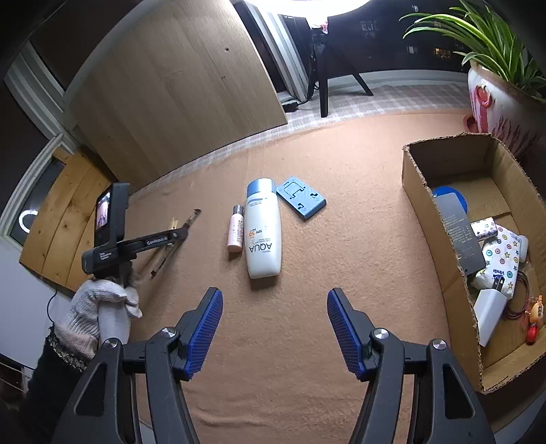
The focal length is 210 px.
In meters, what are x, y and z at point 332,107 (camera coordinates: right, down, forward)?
(0.127, -0.282, 0.381)

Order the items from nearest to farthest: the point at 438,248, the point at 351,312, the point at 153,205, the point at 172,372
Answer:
the point at 172,372, the point at 351,312, the point at 438,248, the point at 153,205

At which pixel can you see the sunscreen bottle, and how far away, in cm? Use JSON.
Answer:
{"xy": [262, 229], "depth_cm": 25.1}

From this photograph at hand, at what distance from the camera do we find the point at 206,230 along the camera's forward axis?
1.082ft

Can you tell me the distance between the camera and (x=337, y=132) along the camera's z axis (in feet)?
1.073

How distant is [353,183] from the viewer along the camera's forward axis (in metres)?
0.263

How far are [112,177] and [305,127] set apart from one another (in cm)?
63.0

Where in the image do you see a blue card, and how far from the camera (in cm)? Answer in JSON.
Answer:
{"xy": [300, 196], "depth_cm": 27.8}

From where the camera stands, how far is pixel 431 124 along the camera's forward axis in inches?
10.13

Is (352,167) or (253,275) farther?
(352,167)

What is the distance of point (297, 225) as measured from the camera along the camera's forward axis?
0.266 metres

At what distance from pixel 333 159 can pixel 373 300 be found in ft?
0.701

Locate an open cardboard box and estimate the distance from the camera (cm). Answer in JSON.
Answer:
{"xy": [414, 170], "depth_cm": 17.2}

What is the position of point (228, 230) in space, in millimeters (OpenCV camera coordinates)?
(-68, -11, 311)

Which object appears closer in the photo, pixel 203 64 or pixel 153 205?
pixel 203 64

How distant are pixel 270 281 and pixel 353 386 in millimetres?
148

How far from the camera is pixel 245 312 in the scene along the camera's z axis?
23.5 cm

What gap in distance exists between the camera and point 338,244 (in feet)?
0.760

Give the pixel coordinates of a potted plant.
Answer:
(494, 99)

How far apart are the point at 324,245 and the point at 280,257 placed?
0.173ft

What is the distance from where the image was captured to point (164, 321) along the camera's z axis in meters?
0.275
